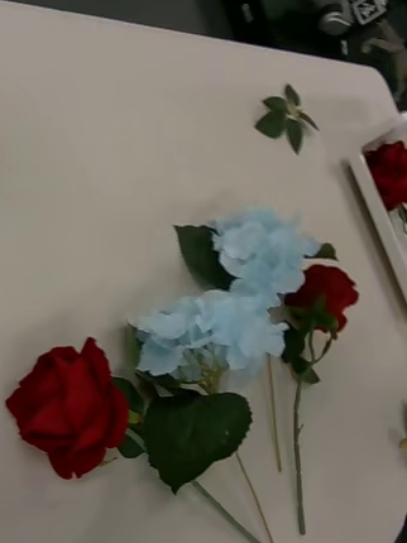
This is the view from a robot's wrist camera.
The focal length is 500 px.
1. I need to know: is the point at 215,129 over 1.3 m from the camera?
No
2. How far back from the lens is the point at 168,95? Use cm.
Around 58.8 cm
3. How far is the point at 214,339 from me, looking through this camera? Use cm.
Around 41.2 cm
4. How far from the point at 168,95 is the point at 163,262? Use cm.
Around 21.7 cm
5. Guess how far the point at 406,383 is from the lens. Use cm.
Around 80.4 cm
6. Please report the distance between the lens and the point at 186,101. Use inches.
Around 24.0 in
